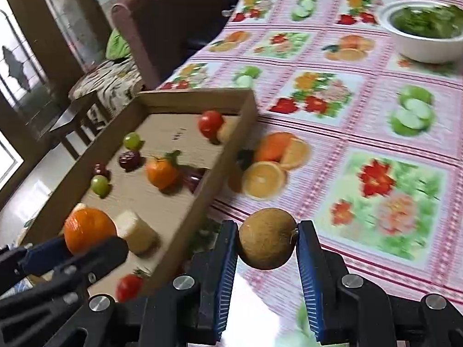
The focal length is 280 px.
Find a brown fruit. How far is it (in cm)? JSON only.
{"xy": [266, 238], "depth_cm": 11.1}
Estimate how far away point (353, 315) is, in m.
0.07
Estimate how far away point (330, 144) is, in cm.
27.8
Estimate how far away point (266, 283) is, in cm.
19.4
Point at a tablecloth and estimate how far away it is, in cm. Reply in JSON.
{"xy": [417, 171], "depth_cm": 22.4}
